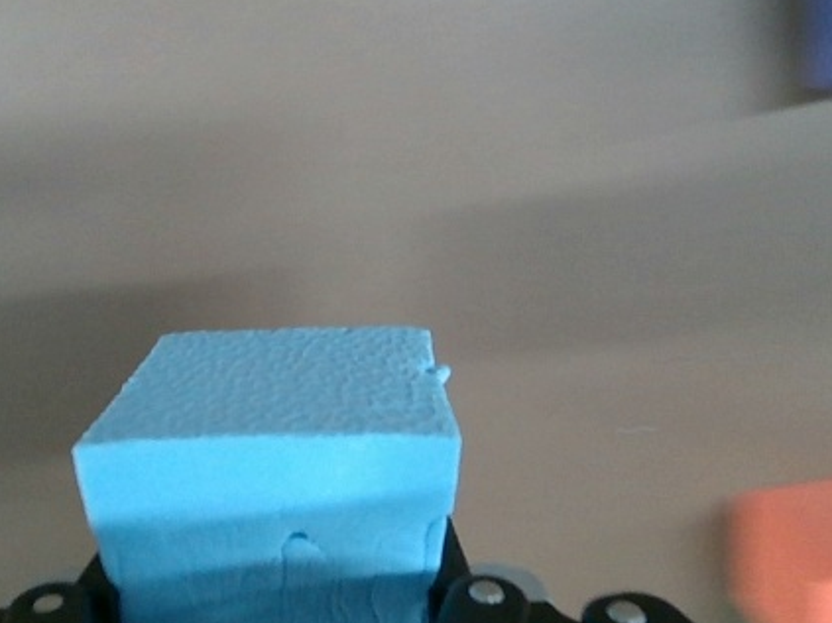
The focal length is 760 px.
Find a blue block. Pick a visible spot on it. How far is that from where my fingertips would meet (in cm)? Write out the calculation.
Where the fingertips would meet: at (289, 523), depth ≈ 16.4 cm
Blue block: at (266, 474), depth ≈ 11.2 cm
Forward = object depth − fingertip depth = 11.2 − 16.4 = -5.2 cm
Right of the fingertips ≈ 0.0 cm
Down from the fingertips ≈ -2.6 cm
Distance = √(forward² + right² + down²) = √((-5.2)² + 0.0² + (-2.6)²) = 5.8 cm
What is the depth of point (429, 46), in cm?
28.0
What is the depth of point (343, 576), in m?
0.117
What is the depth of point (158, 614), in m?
0.120
